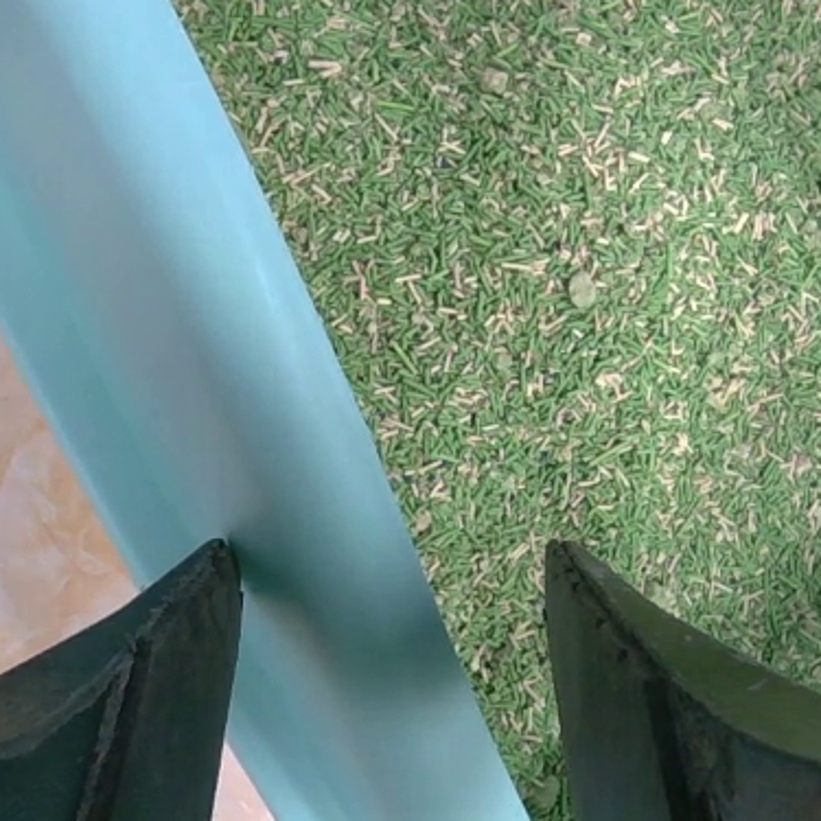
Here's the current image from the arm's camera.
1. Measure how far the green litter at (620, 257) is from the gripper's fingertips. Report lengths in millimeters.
The fingertips are 161 millimeters from the green litter at (620, 257).
